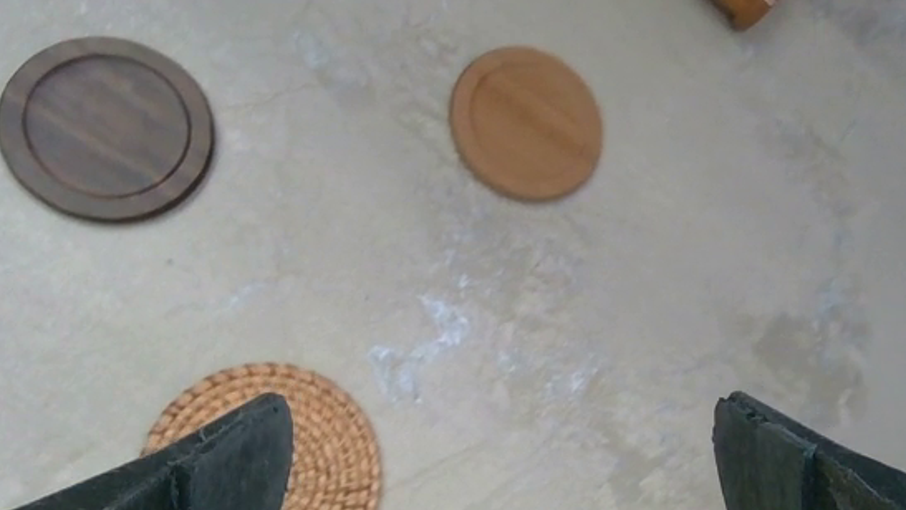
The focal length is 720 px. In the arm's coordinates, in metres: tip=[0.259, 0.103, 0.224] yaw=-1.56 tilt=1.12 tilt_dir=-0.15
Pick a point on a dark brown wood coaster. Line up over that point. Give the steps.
Dark brown wood coaster: at (103, 126)
Spot straight below the gripper: (372, 445)
Offset right in the image ≈ -0.130 m
Offset up in the image ≈ 0.143 m
Image right, in the arm's axes = (cos(yaw), sin(yaw)) = (cos(-1.56), sin(-1.56)) = (0.011, -1.000)
Image up, in the arm's axes = (-sin(yaw), cos(yaw)) = (1.000, 0.011)
Move = offset right · image right + offset up · image up = -0.130 · (0.011, -1.000) + 0.143 · (1.000, 0.011) = (0.142, 0.132) m
Goal = tip + move = (0.259, 0.103) + (0.142, 0.132) = (0.401, 0.235) m
Length of the move = √(0.142² + 0.132²) = 0.194 m
Lined up before moving (within 0.02 m)? 0.194 ≥ 0.02, so no
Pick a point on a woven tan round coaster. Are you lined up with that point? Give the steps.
Woven tan round coaster: at (333, 485)
Spot straight below the gripper: (372, 445)
Offset right in the image ≈ -0.018 m
Offset up in the image ≈ -0.019 m
Image right, in the arm's axes = (cos(yaw), sin(yaw)) = (cos(-1.56), sin(-1.56)) = (0.011, -1.000)
Image up, in the arm's axes = (-sin(yaw), cos(yaw)) = (1.000, 0.011)
Move = offset right · image right + offset up · image up = -0.018 · (0.011, -1.000) + (-0.019) · (1.000, 0.011) = (-0.019, 0.018) m
Goal = tip + move = (0.259, 0.103) + (-0.019, 0.018) = (0.240, 0.121) m
Length of the move = √((-0.019)² + 0.018²) = 0.026 m
Lined up (within 0.02 m)? 0.026 ≥ 0.02, so no
